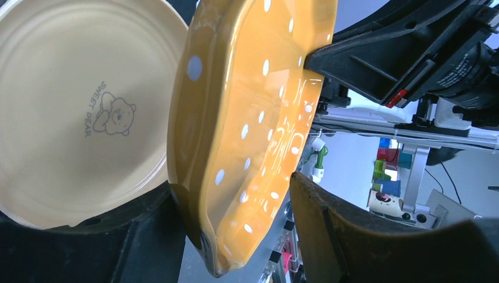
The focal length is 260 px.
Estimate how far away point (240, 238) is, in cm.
16.8
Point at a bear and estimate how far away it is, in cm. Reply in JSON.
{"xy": [116, 112], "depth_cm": 21.7}
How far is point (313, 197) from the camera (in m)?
0.10
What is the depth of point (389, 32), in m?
0.20
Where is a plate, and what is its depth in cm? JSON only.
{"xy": [90, 51], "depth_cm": 18.6}
